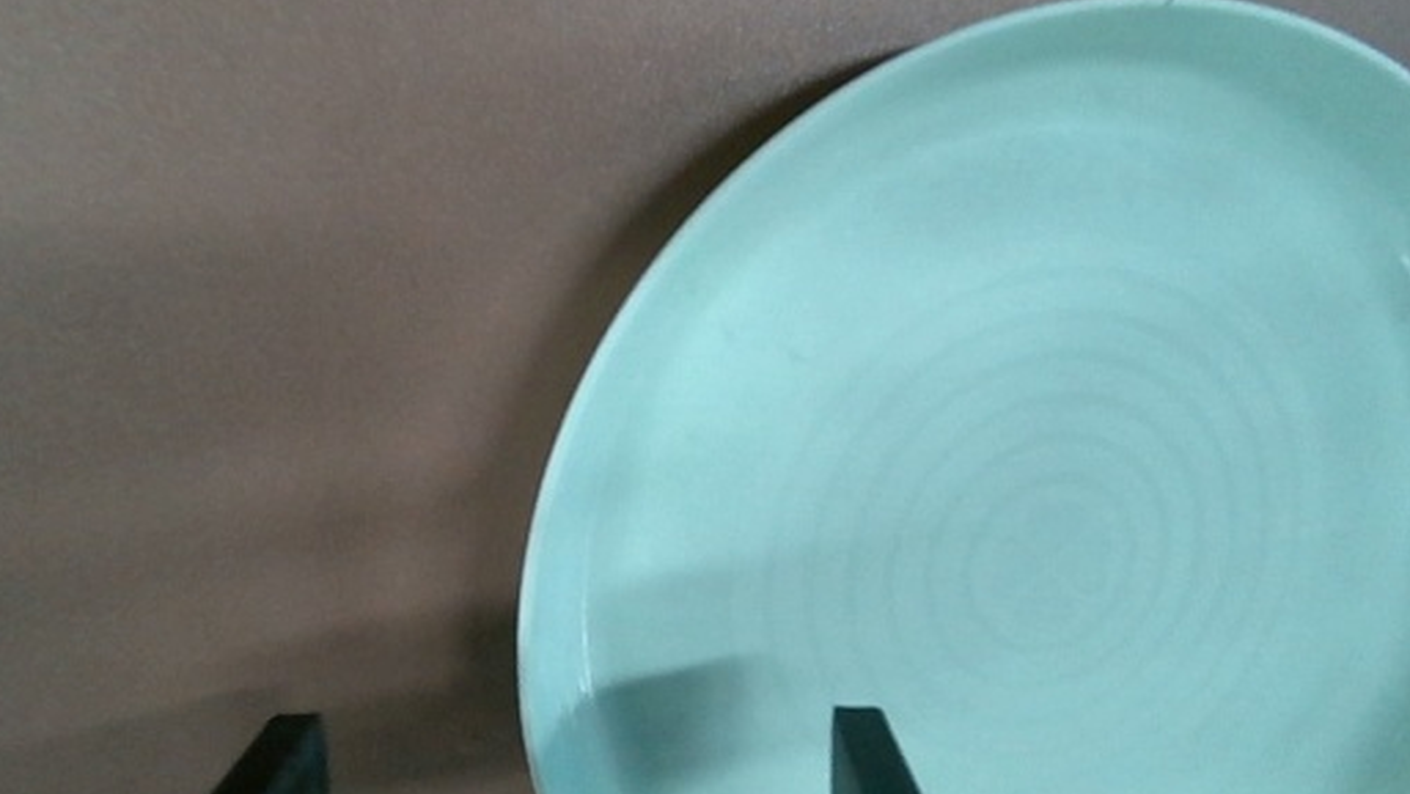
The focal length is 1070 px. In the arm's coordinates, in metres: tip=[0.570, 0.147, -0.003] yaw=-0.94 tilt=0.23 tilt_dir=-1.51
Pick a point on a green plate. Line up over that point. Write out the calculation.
Green plate: pixel (1059, 416)
Spot straight below the gripper: (582, 749)
Error right in the picture ≈ 0.082 m
Error up in the picture ≈ 0.046 m
Picture right, in the arm's axes = (cos(yaw), sin(yaw)) = (cos(-0.94), sin(-0.94)) = (0.590, -0.808)
Picture up, in the arm's axes = (-sin(yaw), cos(yaw)) = (0.808, 0.590)
Move = error right × picture right + error up × picture up = 0.082 × (0.590, -0.808) + 0.046 × (0.808, 0.590) = (0.086, -0.039) m
Target = tip + move = (0.570, 0.147) + (0.086, -0.039) = (0.656, 0.108) m
Length of the move = √(0.086² + (-0.039)²) = 0.094 m
Already lined up (within 0.02 m)? 0.094 ≥ 0.02, so no
